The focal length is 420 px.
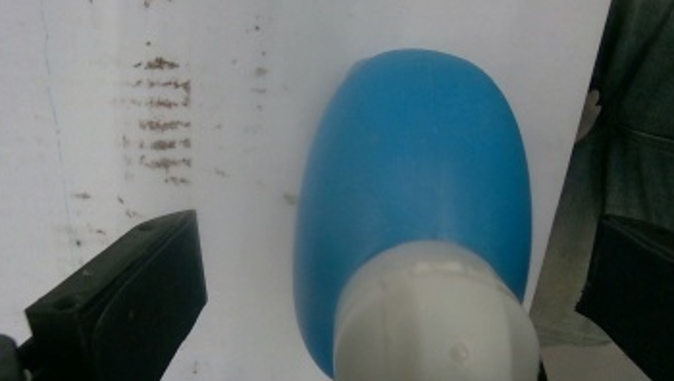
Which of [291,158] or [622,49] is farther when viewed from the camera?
[622,49]

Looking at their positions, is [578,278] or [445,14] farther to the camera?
[578,278]

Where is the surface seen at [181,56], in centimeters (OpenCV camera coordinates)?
(-8.5, -7.3, 23.3)

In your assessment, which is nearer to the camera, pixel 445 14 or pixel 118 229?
pixel 445 14

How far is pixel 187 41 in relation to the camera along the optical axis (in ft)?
0.76

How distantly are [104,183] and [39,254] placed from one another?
68mm

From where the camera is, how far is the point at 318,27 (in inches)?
8.92

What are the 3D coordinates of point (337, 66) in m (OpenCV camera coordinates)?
(0.001, -0.068, 0.232)

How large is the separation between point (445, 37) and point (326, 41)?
2.55 inches

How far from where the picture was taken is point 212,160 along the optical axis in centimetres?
24.8

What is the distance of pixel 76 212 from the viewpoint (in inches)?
10.21

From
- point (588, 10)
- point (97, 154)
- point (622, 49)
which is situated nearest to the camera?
point (588, 10)

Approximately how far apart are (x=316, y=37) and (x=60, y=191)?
179 mm

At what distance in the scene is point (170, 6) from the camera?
0.23m

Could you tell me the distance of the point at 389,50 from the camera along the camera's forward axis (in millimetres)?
228

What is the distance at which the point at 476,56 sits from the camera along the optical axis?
22.8 cm

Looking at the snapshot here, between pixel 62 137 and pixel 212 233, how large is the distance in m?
0.10

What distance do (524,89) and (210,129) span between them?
0.18m

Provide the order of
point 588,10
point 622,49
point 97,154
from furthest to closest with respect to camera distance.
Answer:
point 622,49
point 97,154
point 588,10

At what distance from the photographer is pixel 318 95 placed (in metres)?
0.24

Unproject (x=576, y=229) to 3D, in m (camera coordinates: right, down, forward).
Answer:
(0.232, 0.038, 0.394)

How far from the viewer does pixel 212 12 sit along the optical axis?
22.6 cm

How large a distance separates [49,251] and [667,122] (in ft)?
1.59
